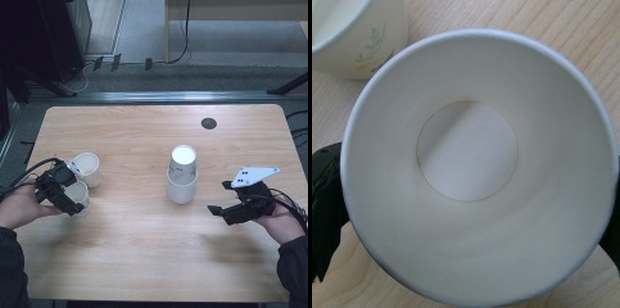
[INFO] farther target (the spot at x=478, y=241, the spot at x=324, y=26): the spot at x=324, y=26
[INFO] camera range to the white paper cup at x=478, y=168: 141 mm
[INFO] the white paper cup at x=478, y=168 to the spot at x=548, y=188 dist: 47 mm
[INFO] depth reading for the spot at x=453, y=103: 137 mm
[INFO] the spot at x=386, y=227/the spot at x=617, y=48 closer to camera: the spot at x=386, y=227
